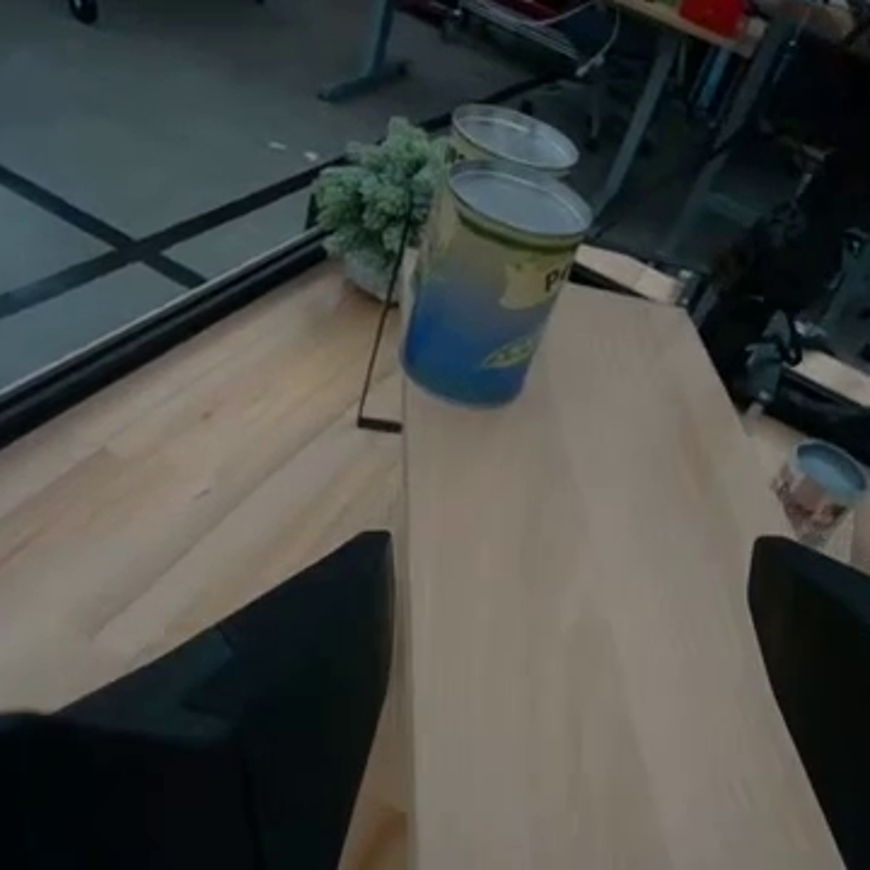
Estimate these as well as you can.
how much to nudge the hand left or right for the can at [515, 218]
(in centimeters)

Left 1.2 cm.

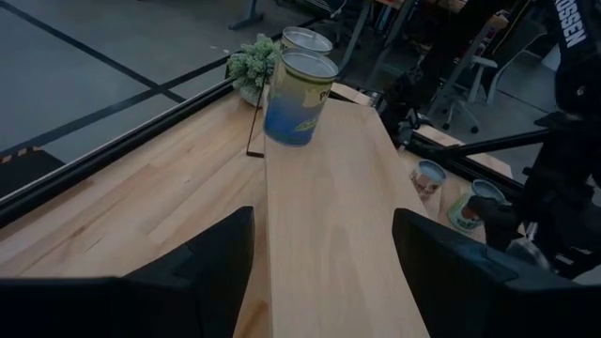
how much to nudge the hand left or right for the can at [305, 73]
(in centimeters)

Left 0.8 cm.

